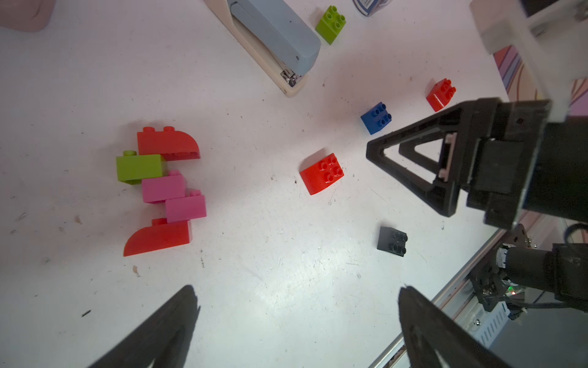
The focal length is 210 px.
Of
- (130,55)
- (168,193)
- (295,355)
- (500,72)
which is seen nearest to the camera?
(168,193)

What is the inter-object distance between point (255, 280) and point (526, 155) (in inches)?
9.26

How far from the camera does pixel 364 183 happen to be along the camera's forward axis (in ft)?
0.985

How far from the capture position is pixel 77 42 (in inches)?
7.61

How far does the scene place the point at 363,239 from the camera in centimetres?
28.7

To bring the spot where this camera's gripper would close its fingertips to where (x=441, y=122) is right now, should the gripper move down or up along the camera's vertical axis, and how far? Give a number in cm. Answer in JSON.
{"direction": "up", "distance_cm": 8.9}

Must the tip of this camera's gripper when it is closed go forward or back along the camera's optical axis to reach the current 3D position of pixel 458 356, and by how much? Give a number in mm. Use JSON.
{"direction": "back", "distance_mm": 34}

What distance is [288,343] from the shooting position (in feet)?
0.761

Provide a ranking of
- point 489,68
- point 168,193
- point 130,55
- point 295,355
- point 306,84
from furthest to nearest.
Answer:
point 489,68 > point 306,84 > point 295,355 > point 130,55 > point 168,193

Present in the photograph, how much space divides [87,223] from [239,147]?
5.92 inches

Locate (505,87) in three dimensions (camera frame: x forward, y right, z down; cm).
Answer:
(51.6, 53.1, -22.0)

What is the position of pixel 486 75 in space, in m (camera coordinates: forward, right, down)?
(0.469, 0.438, -0.225)

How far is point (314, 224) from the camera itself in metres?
0.262

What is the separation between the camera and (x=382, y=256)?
297 mm

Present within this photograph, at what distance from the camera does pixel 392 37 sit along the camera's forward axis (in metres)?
0.361

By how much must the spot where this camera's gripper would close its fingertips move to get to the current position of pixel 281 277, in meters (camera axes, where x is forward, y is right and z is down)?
(0.143, -0.015, 0.053)

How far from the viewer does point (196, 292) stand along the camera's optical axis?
0.672 ft

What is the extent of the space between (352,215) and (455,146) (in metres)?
0.167

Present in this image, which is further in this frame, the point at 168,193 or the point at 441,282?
the point at 441,282

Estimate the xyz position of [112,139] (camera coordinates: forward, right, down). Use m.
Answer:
(0.194, -0.173, -0.037)

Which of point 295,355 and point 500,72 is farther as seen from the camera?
point 500,72

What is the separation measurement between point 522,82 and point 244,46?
667mm

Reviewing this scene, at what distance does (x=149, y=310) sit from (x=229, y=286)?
0.234ft

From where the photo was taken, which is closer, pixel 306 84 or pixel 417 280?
pixel 306 84

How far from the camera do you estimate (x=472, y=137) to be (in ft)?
0.415

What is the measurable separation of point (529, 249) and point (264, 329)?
0.464 metres

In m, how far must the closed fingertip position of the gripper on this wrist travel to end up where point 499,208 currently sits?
0.128
